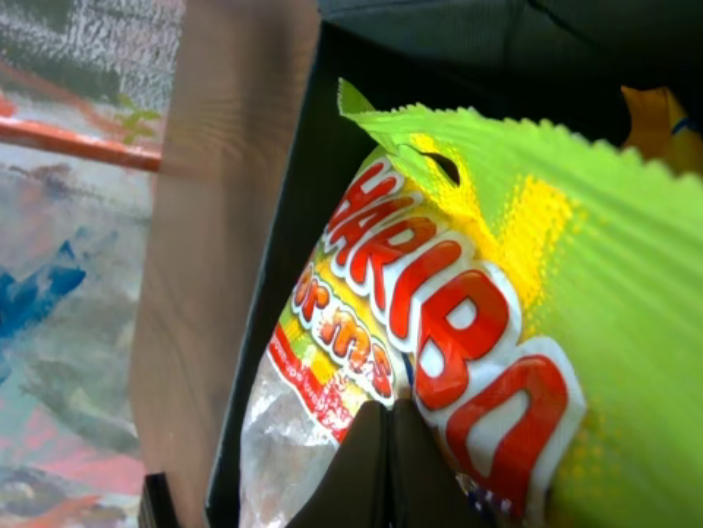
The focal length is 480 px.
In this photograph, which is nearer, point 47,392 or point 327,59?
point 327,59

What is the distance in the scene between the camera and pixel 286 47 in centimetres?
37.4

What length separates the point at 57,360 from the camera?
0.873 metres

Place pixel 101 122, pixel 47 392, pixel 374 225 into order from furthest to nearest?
pixel 47 392
pixel 101 122
pixel 374 225

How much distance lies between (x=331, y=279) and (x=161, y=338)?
610 millimetres

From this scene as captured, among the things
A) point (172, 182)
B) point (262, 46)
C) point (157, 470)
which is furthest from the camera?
point (172, 182)

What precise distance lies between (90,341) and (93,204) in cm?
24.8

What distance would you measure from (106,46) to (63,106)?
0.117 metres

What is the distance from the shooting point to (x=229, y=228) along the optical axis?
0.454 m

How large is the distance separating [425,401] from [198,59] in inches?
26.44

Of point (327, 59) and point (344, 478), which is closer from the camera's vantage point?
point (344, 478)

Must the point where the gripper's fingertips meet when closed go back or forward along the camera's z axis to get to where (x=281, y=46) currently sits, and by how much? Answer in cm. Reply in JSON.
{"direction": "forward", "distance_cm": 29.0}

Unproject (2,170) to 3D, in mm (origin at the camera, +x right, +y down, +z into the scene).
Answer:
(-542, -145, 770)

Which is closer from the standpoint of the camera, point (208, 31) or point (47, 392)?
point (208, 31)

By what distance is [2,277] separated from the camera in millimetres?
803

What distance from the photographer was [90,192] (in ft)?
2.713

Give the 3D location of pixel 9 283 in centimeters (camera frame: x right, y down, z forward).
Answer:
(-55.8, 3.2, 81.0)

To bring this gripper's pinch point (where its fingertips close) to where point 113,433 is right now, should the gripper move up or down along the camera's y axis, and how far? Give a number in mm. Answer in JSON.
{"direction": "down", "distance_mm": 297}

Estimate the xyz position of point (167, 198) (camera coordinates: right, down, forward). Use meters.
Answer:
(-0.276, -0.099, 0.735)

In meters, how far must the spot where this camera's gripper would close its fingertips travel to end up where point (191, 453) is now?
0.459

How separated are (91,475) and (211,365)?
714 mm

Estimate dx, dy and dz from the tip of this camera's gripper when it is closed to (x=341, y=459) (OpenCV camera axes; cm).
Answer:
(-0.7, -0.6, -2.5)

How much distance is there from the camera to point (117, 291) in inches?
34.85

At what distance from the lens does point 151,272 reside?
0.794 metres

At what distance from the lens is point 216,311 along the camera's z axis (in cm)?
46.0

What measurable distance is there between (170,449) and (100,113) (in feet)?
1.822

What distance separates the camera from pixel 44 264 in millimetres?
825
